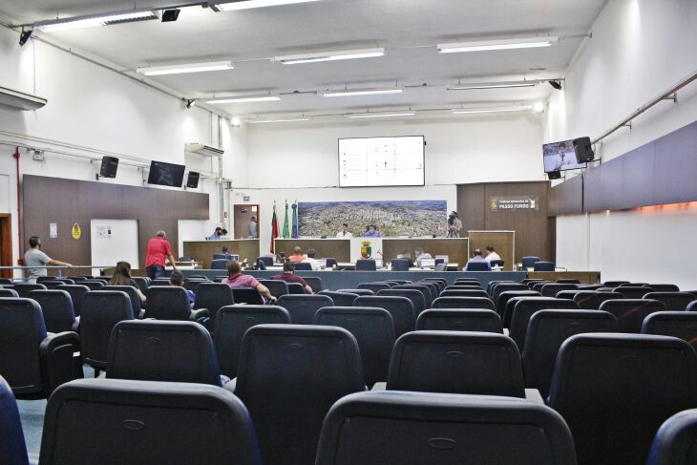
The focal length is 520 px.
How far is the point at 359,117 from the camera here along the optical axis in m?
19.6

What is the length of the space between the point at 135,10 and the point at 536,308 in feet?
29.0

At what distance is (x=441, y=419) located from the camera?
92cm

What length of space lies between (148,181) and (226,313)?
492 inches

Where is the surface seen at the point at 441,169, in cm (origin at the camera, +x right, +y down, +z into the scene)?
(350, -237, 1958)

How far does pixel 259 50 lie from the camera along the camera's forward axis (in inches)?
497

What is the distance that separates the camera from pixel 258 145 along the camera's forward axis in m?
21.1

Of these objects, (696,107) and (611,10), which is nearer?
(696,107)

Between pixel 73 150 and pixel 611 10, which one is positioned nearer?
pixel 611 10

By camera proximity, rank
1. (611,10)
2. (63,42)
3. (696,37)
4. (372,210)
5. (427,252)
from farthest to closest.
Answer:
(372,210) → (427,252) → (63,42) → (611,10) → (696,37)

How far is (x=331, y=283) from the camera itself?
10.5 meters

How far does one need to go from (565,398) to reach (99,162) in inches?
529

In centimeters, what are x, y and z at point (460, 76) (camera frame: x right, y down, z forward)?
(327, -454, 1520)

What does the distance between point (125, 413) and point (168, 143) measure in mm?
15752

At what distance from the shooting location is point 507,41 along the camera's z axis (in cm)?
1127

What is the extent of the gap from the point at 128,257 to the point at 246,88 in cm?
627

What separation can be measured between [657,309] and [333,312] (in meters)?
2.20

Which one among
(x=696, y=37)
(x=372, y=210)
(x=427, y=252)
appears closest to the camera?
(x=696, y=37)

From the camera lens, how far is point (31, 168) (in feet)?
36.1

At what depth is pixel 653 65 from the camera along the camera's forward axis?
7.93m

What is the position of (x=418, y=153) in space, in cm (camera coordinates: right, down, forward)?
(257, -290, 1903)

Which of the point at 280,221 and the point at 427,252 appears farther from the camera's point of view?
the point at 280,221

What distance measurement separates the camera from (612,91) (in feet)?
33.2
